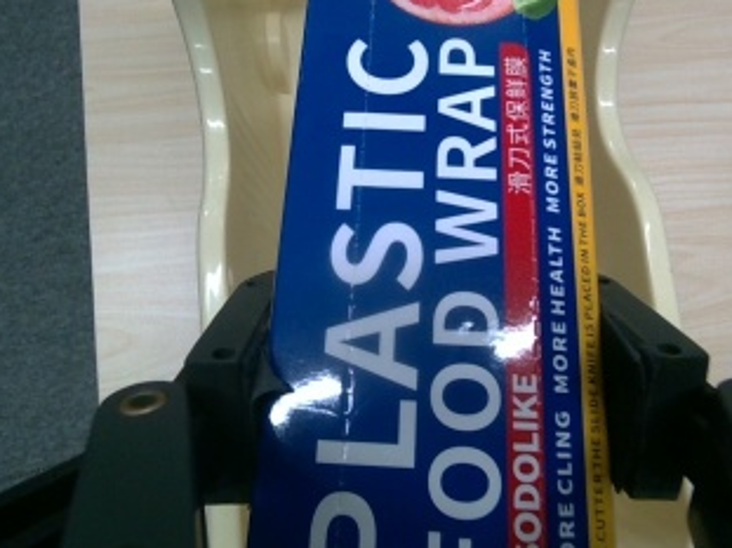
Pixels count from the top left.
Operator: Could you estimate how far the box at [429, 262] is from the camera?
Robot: 8.3 cm
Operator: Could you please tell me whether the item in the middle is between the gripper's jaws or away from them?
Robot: It is between the gripper's two jaws.
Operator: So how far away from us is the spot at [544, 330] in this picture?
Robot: 7.9 cm
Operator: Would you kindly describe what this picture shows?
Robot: A blue box of plastic food wrap is between the black jaws of a gripper, above a cream-coloured container on a light wood-grain surface.
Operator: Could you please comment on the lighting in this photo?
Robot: Fairly bright, with shiny glare spots.
